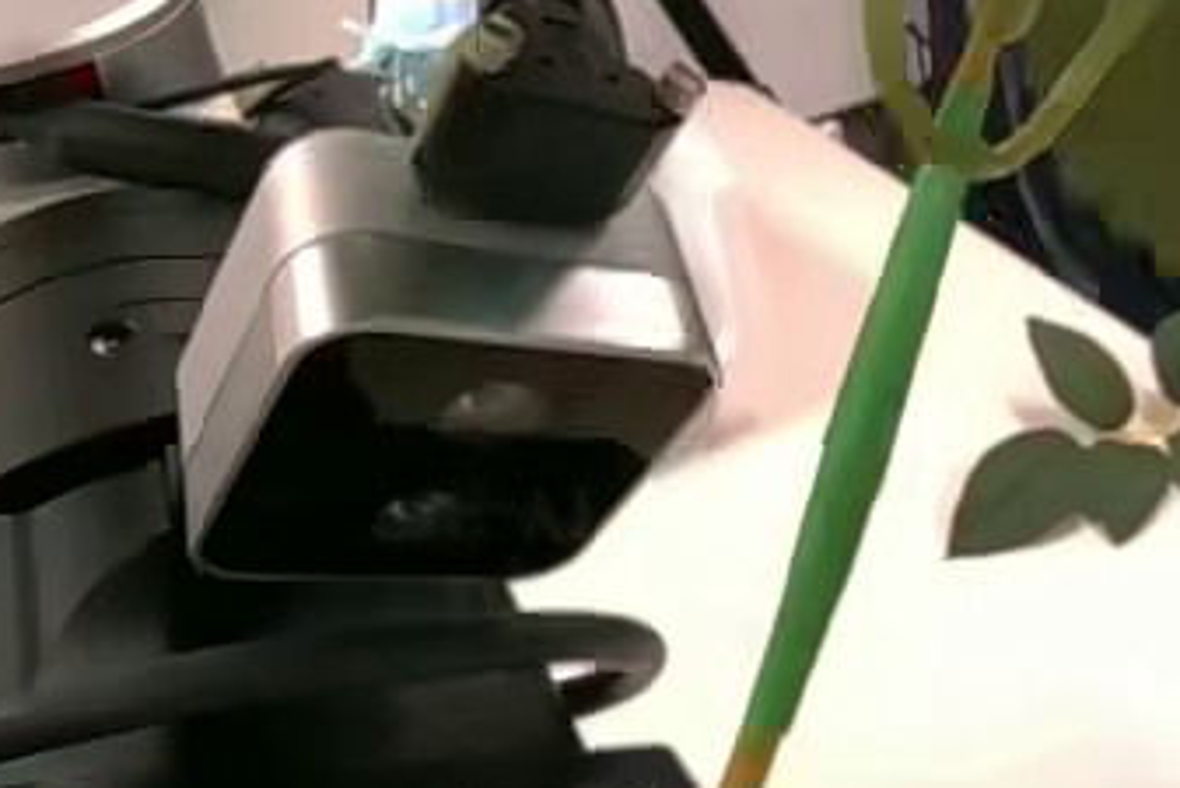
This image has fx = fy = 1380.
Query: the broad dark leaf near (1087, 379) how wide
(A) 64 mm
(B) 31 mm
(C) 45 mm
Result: (B) 31 mm
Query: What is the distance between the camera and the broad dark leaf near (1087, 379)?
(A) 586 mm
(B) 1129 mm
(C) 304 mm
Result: (A) 586 mm
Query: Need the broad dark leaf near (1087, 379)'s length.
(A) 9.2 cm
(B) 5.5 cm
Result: (B) 5.5 cm
